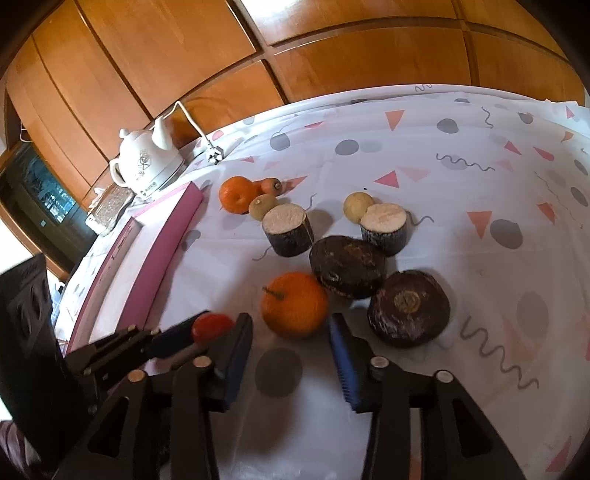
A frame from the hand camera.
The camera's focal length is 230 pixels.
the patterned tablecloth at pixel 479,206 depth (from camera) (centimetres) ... 13
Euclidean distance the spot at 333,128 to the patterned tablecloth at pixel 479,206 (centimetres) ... 20
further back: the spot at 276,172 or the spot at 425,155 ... spot at 276,172
